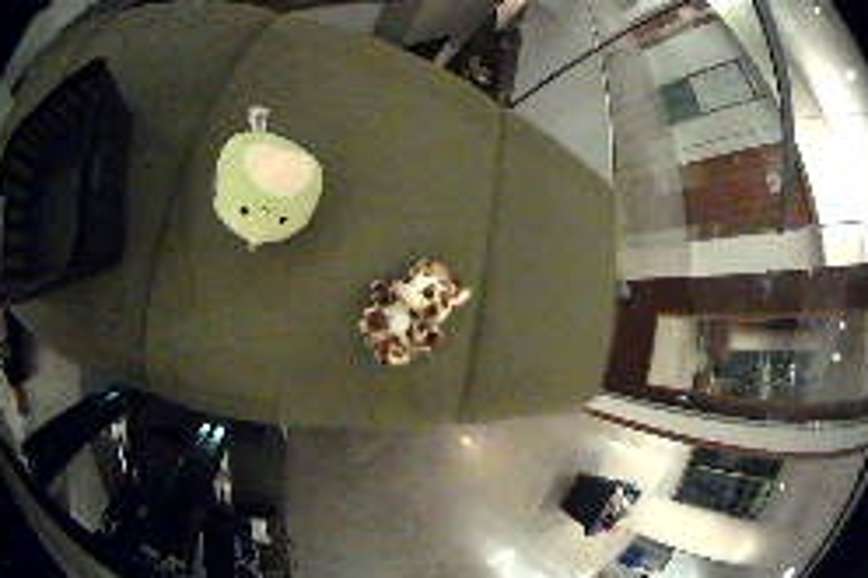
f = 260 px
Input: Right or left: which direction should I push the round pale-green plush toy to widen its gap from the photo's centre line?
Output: Left
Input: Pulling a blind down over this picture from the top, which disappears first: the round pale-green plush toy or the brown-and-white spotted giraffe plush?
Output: The round pale-green plush toy
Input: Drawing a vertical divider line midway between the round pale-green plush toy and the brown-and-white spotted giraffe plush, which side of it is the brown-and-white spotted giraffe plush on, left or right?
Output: Right
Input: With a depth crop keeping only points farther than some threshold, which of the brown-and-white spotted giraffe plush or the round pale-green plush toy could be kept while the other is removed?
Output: The brown-and-white spotted giraffe plush
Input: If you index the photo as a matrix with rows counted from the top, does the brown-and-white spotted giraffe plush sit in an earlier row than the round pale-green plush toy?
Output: No
